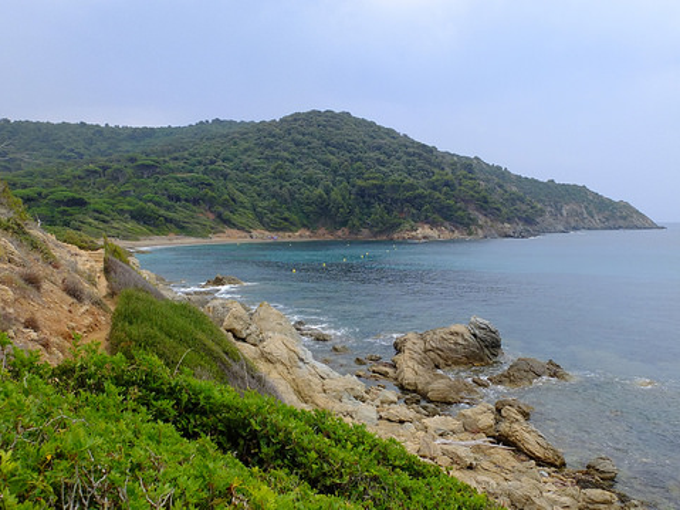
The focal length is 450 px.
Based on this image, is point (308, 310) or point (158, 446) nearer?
point (158, 446)

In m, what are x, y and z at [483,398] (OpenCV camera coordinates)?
(5.48, 5.52, 17.65)

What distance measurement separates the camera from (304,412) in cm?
538

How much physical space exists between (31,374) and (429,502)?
13.2ft

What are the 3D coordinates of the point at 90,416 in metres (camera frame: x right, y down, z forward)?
(-1.92, 1.24, 3.36)

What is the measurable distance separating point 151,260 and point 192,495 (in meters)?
60.4

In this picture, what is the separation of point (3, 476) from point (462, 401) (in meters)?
17.0

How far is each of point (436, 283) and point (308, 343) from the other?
22.6 meters

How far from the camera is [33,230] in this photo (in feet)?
47.3

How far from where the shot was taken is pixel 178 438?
3733 millimetres

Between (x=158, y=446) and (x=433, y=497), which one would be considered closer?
(x=158, y=446)

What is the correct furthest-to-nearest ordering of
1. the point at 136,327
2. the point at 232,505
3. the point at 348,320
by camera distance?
the point at 348,320, the point at 136,327, the point at 232,505

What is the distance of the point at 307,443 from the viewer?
4.54 metres

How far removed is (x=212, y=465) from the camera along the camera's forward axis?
9.38ft

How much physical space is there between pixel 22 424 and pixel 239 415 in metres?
2.35

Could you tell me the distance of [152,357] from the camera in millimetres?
5079

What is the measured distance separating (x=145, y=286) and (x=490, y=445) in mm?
11929

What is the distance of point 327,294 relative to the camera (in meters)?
38.2

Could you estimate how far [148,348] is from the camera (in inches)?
358

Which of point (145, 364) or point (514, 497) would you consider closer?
point (145, 364)

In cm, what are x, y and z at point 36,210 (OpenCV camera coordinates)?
(-4682, -677, 6697)

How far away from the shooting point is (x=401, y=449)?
18.6 ft

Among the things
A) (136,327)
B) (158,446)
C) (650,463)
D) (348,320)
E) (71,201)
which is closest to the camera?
(158,446)
